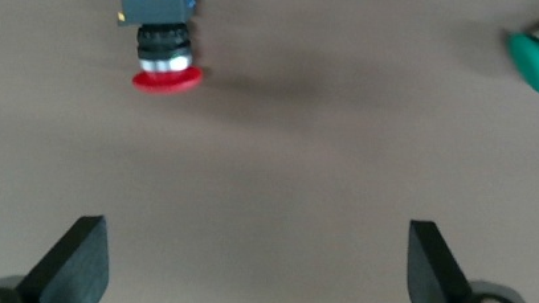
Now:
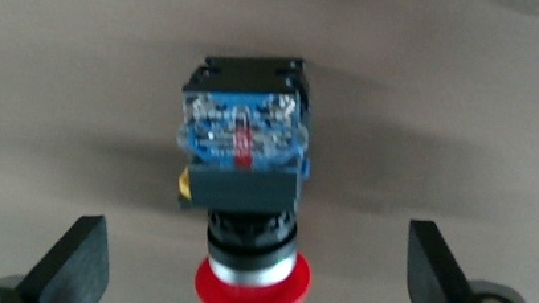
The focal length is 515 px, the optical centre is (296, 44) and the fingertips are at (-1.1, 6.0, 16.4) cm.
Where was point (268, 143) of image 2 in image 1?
out of view
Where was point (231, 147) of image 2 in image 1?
out of view
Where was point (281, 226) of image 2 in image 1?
[178, 36]
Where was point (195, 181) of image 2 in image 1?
[125, 7]
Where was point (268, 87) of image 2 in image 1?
out of view
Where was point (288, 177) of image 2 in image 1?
out of view
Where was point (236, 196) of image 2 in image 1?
[149, 12]
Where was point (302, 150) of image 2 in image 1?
out of view
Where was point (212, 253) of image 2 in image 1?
[140, 56]
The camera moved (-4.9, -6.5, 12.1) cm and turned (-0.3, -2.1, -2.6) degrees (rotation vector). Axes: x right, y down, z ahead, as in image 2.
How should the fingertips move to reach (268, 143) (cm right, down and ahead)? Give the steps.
In image 1: out of view, so can't triangulate
Depth ≈ 14.6 cm
Right of the camera = (x - centre x) · depth / focal length = (268 - 296) · 14.6 / 515 = -0.8 cm
Down from the camera = (y - centre y) · depth / focal length = (143 - 44) · 14.6 / 515 = 2.8 cm
From the fingertips = (right, down, depth) - fingertips = (-0.8, 2.8, 14.6) - (-1.1, 6.0, 16.4) = (0.3, -3.2, -1.8) cm
Is that point where the fingertips would close? no
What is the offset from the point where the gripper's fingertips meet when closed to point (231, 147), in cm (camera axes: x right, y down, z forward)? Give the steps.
In image 1: out of view, so can't triangulate
Depth ≈ 14.6 cm
Right of the camera = (x - centre x) · depth / focal length = (231 - 296) · 14.6 / 515 = -1.8 cm
Down from the camera = (y - centre y) · depth / focal length = (147 - 44) · 14.6 / 515 = 2.9 cm
From the fingertips = (right, down, depth) - fingertips = (-1.8, 2.9, 14.6) - (-1.1, 6.0, 16.4) = (-0.7, -3.1, -1.8) cm
Is that point where the fingertips would close? no
